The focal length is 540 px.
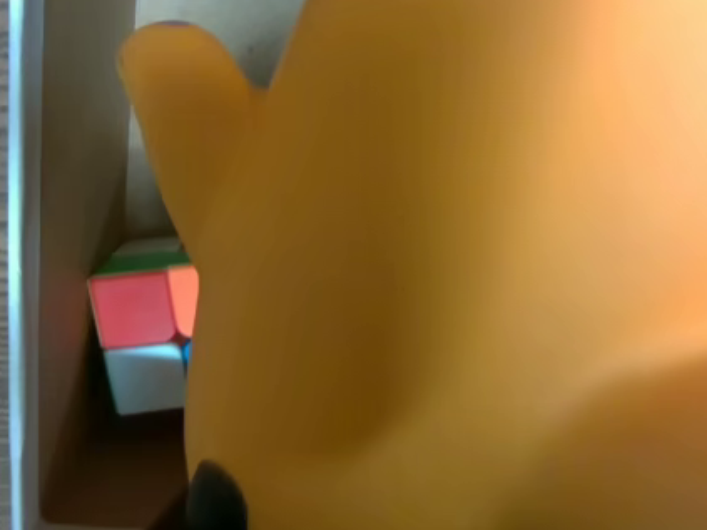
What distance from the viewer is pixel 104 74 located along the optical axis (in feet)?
0.530

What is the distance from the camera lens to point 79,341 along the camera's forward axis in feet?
0.518

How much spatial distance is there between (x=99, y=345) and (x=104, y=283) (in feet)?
0.112

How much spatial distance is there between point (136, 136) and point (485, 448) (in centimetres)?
18.3

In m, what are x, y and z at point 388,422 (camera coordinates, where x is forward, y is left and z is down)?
(0.066, -0.004, 0.019)

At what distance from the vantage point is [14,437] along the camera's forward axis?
12.0cm

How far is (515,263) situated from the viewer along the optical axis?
0.065 m

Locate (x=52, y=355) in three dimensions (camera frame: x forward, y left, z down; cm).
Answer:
(13.3, 7.7, 2.3)

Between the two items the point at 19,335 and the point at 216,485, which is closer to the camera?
the point at 216,485

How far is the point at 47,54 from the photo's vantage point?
0.110 m

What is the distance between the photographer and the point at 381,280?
0.067 meters

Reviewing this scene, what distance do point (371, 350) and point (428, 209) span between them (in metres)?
0.018

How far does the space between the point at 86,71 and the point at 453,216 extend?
0.398 feet

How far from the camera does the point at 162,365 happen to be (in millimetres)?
171

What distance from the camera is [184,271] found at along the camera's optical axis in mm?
165

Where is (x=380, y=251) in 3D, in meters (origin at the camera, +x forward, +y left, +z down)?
(0.067, -0.003, -0.002)

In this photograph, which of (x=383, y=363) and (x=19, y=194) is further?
(x=19, y=194)

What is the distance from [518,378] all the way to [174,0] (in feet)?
0.610

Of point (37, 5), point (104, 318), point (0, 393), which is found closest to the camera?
point (37, 5)

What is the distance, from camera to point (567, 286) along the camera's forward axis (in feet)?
0.219

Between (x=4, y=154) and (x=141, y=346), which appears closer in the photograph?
(x=141, y=346)

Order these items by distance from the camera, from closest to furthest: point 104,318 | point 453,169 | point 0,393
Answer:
point 453,169 < point 104,318 < point 0,393

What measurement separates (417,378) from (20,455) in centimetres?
10.6
